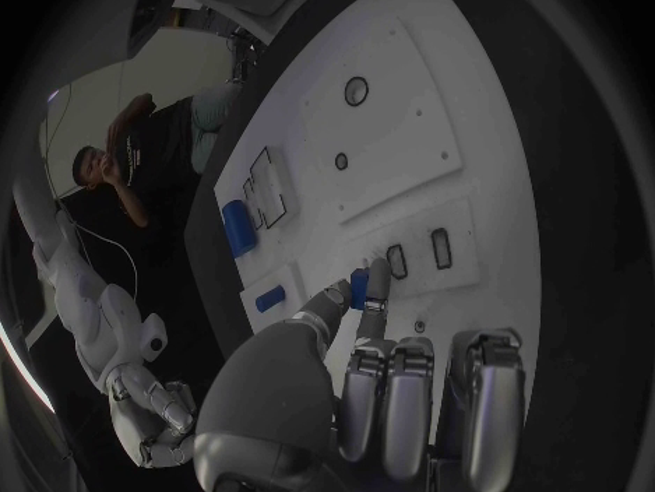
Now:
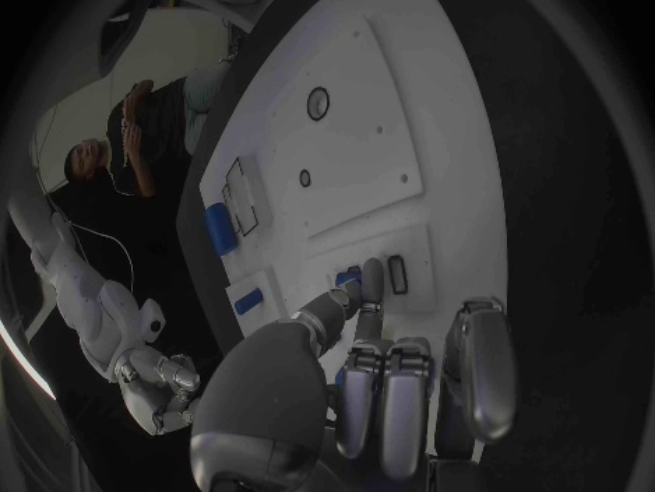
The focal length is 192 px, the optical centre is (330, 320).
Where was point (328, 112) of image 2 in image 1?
[367, 98]
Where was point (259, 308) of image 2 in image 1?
[280, 305]
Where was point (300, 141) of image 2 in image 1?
[337, 127]
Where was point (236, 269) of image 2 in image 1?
[253, 270]
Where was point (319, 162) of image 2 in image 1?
[356, 145]
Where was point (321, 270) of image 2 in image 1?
[357, 255]
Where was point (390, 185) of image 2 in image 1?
[430, 162]
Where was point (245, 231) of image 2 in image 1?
[269, 223]
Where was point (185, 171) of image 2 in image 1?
[191, 189]
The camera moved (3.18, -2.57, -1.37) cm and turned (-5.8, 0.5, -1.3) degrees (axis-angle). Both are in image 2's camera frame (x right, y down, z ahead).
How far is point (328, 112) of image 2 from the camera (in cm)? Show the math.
Same point in image 1: (367, 98)
Lens distortion: too large to triangulate
Depth ≈ 10.8 cm
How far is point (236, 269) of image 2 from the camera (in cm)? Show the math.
Same point in image 1: (253, 270)
Lens distortion: too large to triangulate
Depth ≈ 28.5 cm
